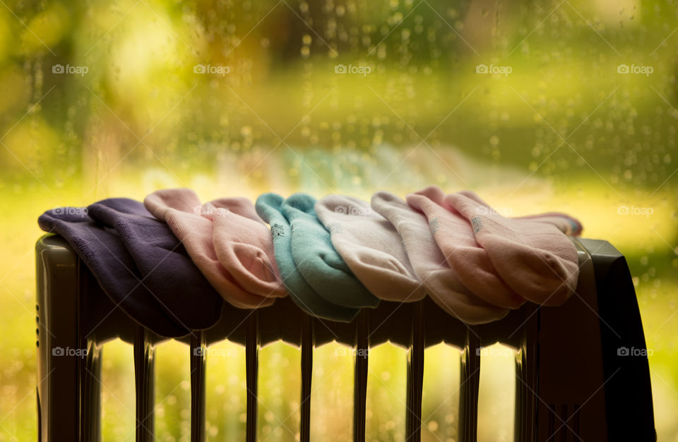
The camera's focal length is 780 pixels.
- How far from the camera would you say the white sock seen at (370, 248) is (m)? Round it. Answer in a sentence.
- From where the picture was taken, the white sock seen at (370, 248) is about 0.57 m away.
- Find the depth of the navy blue sock seen at (161, 263). (in m) Round it. Answer in a sentence.
- The navy blue sock seen at (161, 263) has a depth from the camera of 0.56 m.
- How far is the radiator from where the picture was taken (m)? Round it. Tell me briefly.
- The radiator lies at roughly 0.57 m from the camera.
- What distance separates the teal sock seen at (289, 267) from the camera (m)? Round it. Answer in a sentence.
- The estimated depth of the teal sock seen at (289, 267) from the camera is 0.56 m.
- what's the real distance the radiator seen at (544, 345) to the folded sock seen at (111, 267)
(in m) Round it. Answer in a sentence.
- The direct distance between the radiator seen at (544, 345) and the folded sock seen at (111, 267) works out to 0.32 m.
- Please verify whether the lens is less than 0.9 m from the folded sock seen at (111, 267). Write 1 for yes and 0 for no.
- 1
- For this image, determine the depth of the light pink sock seen at (433, 263). (in m) Round it. Answer in a sentence.
- The z-distance from the camera to the light pink sock seen at (433, 263) is 0.57 m.
